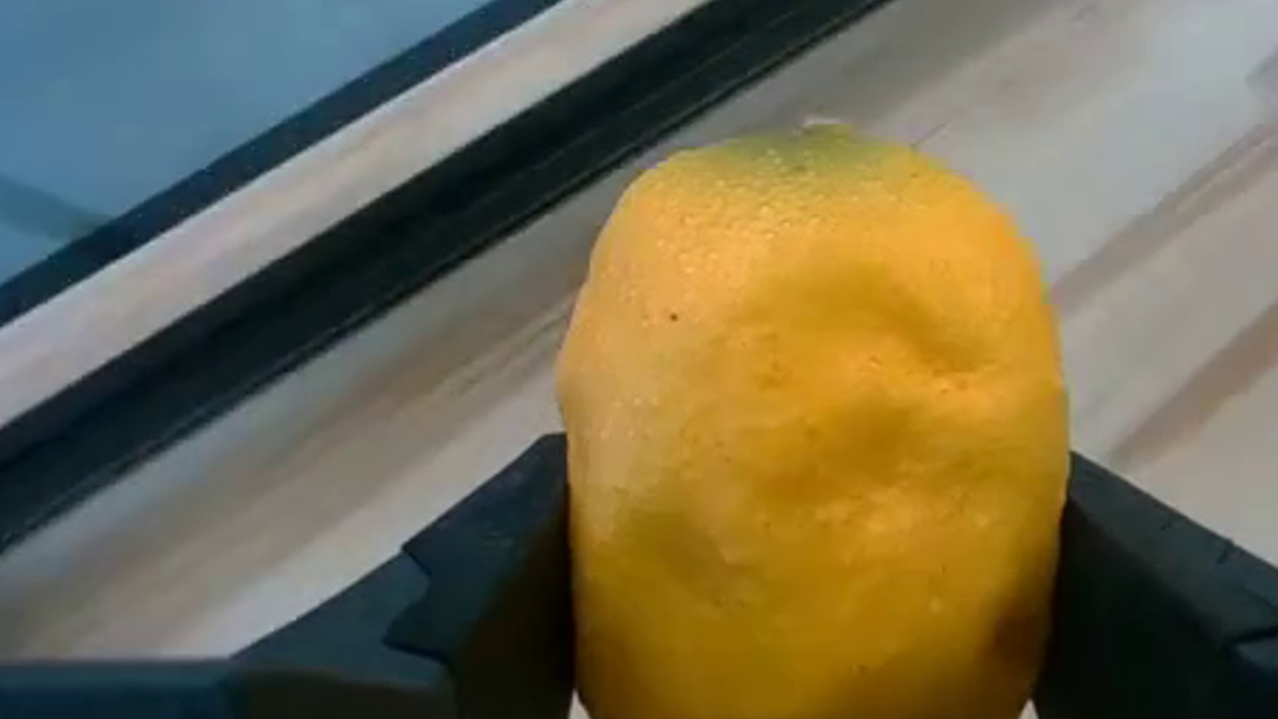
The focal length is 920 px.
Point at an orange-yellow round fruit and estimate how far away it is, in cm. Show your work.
Position in the image: (811, 390)
Edge pixels: (571, 475), (1065, 475)
Span in pixels = 1065 - 571 = 494 px
Physical span ≈ 4.5 cm
Distance = focal length × physical span / span in pixels = 920 × 4.5 / 494 = 8.4 cm
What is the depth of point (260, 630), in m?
0.208
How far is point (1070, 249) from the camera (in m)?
0.240
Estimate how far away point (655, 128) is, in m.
0.226
